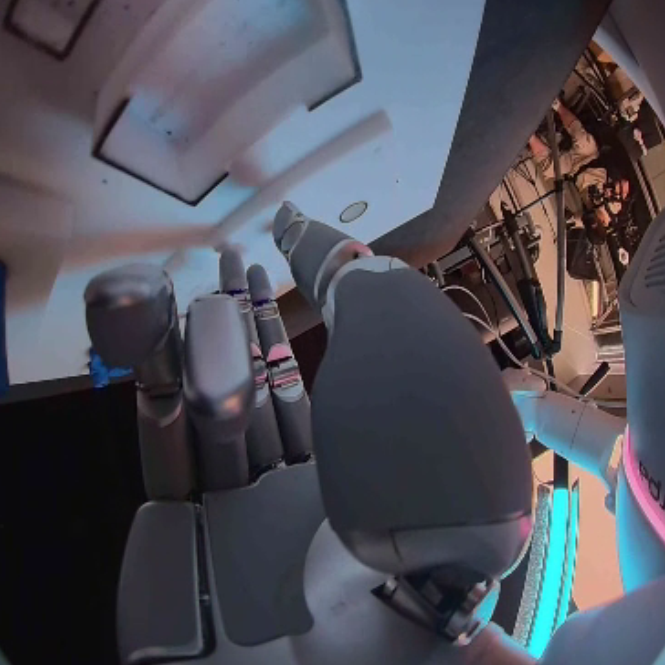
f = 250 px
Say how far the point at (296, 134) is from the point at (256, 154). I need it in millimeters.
Around 19 mm.

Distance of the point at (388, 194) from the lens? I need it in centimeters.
Around 17.6 cm.

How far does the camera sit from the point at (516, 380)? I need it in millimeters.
Around 419 mm.

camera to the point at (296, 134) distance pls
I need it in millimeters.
Around 91 mm.

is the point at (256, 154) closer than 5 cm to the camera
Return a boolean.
False

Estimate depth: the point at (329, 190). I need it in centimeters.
Around 13.2 cm.

